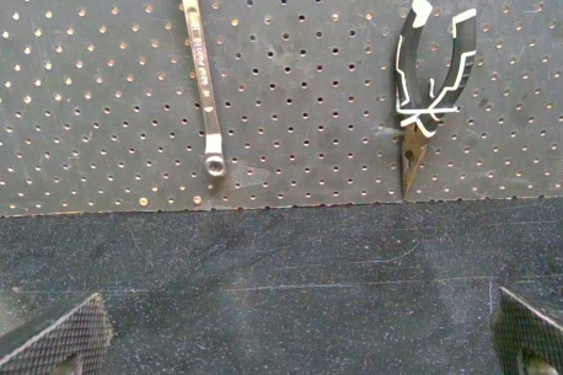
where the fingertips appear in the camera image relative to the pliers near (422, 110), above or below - below
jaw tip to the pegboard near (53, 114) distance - 12.9 in
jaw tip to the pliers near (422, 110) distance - 9.6 in
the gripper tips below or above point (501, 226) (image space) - below
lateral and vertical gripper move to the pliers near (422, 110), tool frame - right: 3.4 in and down: 0.9 in
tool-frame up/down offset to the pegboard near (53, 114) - down: 1.5 in
